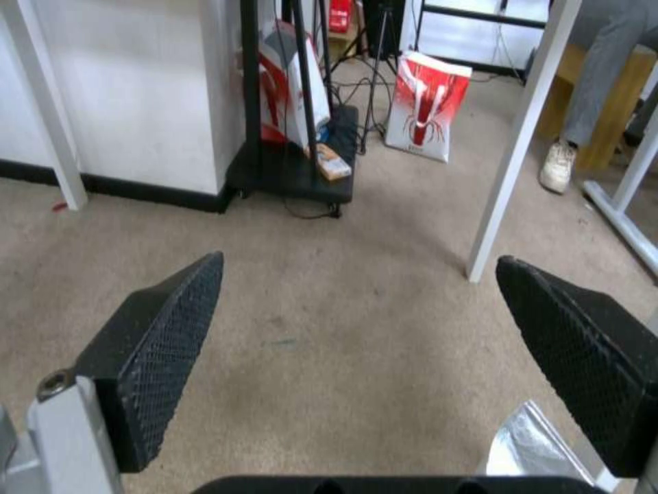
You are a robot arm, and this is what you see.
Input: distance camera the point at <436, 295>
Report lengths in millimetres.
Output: Approx. 921 mm.
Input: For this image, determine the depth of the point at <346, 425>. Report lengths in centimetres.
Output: Approx. 64.4 cm.
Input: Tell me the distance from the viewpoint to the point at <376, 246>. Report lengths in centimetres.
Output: Approx. 104.0 cm.
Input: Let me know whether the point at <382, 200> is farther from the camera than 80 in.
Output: Nope.
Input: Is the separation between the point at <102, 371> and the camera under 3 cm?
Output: Nope.
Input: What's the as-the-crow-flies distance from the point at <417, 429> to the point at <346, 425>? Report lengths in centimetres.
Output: Approx. 13.9 cm.
